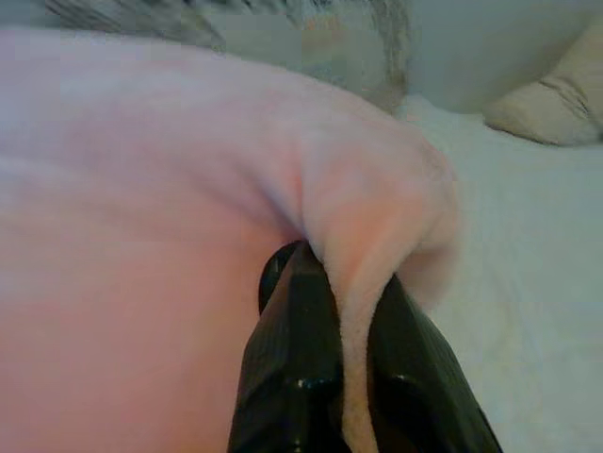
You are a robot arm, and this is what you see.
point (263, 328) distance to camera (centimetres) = 6.4
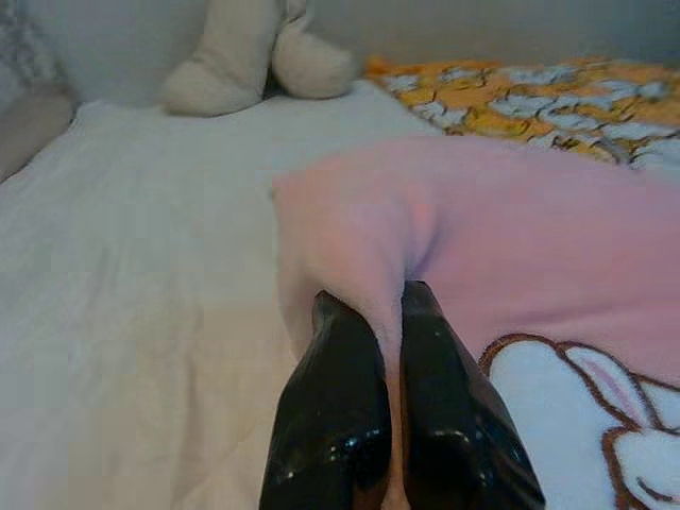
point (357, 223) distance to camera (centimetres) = 9.5
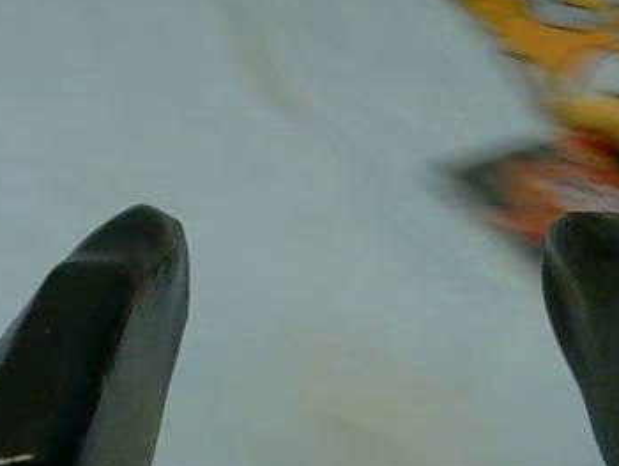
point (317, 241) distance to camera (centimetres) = 36.2
